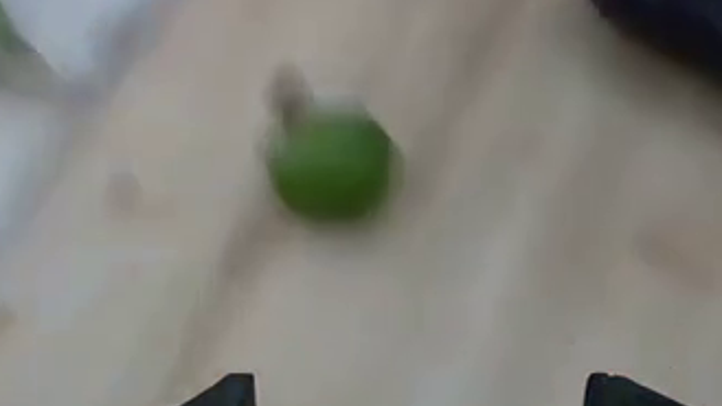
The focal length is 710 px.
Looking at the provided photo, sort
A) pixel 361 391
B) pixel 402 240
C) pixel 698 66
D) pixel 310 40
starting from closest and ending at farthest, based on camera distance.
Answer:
pixel 361 391, pixel 402 240, pixel 698 66, pixel 310 40

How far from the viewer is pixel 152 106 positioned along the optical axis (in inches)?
13.52

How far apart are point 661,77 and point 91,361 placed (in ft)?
0.90

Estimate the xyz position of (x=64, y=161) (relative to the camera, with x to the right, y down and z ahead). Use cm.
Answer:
(-13.9, -1.9, 33.5)

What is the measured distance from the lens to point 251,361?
0.28 meters

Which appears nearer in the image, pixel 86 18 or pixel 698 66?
pixel 698 66

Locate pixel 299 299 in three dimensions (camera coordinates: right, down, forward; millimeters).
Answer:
(-25, 40, 291)

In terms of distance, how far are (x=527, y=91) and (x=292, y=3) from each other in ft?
0.41

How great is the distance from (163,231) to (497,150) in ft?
0.49

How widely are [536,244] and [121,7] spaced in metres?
0.24

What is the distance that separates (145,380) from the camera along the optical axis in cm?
28.2

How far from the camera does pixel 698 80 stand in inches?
12.57

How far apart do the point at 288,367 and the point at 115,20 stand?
0.20m

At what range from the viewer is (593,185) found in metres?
0.30

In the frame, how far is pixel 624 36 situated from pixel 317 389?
0.21 m

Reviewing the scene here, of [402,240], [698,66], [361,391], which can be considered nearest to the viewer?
[361,391]

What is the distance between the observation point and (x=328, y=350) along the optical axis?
0.921 ft

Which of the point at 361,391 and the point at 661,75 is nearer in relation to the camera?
the point at 361,391

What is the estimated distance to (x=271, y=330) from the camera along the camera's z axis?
0.29m

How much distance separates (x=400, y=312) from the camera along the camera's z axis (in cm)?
28.5

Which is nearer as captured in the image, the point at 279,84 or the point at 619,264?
the point at 619,264

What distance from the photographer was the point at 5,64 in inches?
14.33

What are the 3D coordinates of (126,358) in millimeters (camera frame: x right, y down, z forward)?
(-97, 64, 287)
